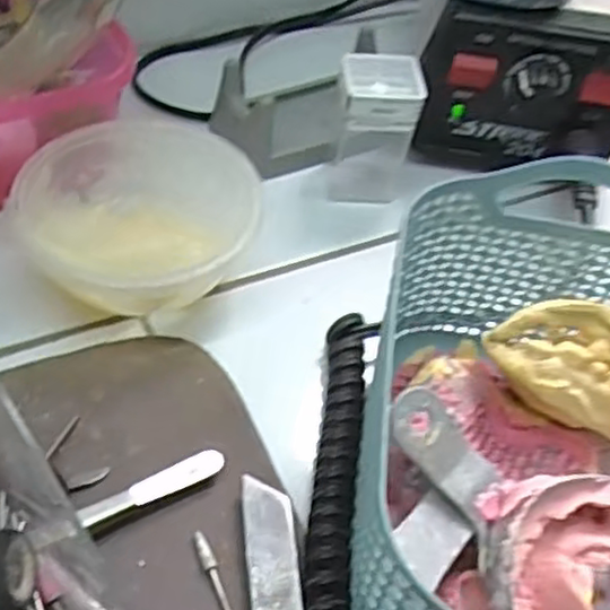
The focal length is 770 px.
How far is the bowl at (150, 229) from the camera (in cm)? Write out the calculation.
Opposite edges: (4, 210), (262, 210)
True span ≈ 11.4 cm
Span in the image = 262 - 4 = 258 px
Depth = focal length × true span / span in the image = 770 × 11.4 / 258 = 34.0 cm
